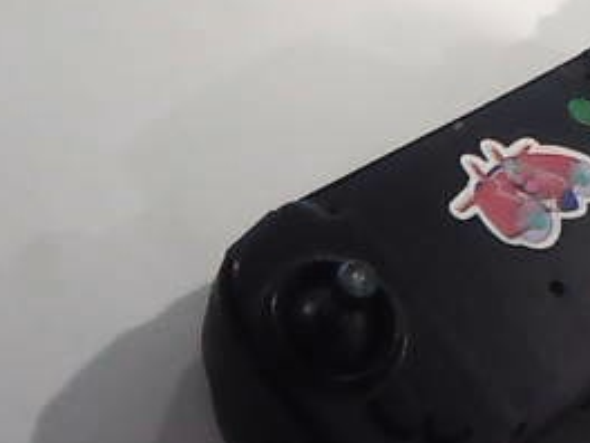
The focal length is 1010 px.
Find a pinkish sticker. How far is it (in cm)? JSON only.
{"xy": [524, 189], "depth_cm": 29.9}
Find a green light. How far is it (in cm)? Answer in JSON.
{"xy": [584, 110], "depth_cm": 32.6}
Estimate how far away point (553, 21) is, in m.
0.39
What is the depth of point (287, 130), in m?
0.33
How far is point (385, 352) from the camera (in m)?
0.24
